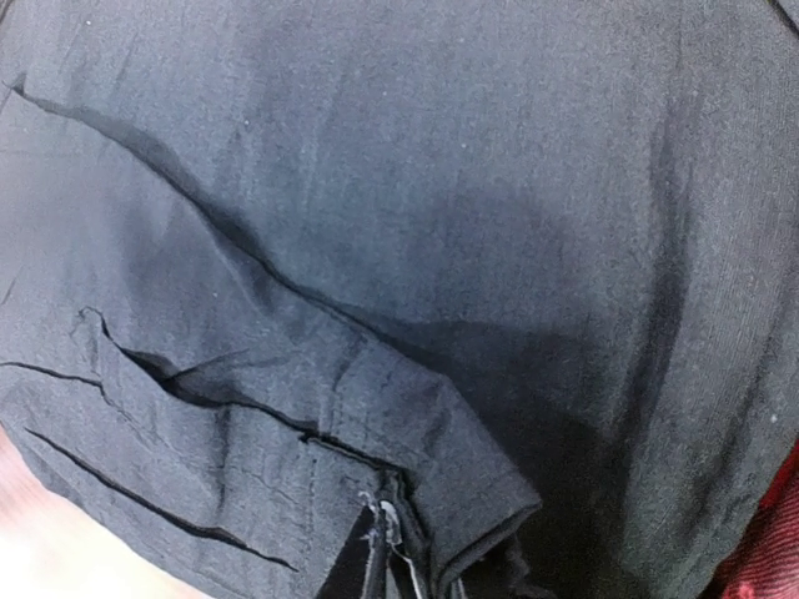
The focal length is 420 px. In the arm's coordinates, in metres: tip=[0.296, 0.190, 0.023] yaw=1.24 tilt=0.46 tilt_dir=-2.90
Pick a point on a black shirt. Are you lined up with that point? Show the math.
Black shirt: at (412, 412)
Going straight down, the gripper lands at: (417, 514)
Gap right in the picture ~ 0.000 m
Gap up in the picture ~ 0.028 m
Picture right, in the arm's axes = (cos(yaw), sin(yaw)) = (cos(1.24), sin(1.24)) = (0.325, 0.946)
Picture up, in the arm's axes = (-sin(yaw), cos(yaw)) = (-0.946, 0.325)
Move = gap right * picture right + gap up * picture up = 0.000 * (0.325, 0.946) + 0.028 * (-0.946, 0.325) = (-0.026, 0.009) m
Goal = tip + move = (0.296, 0.190) + (-0.026, 0.009) = (0.270, 0.199) m
Length of the move = sqrt((-0.026)**2 + 0.009**2) = 0.028 m
Lined up (within 0.02 m)? 0.028 >= 0.02, so no
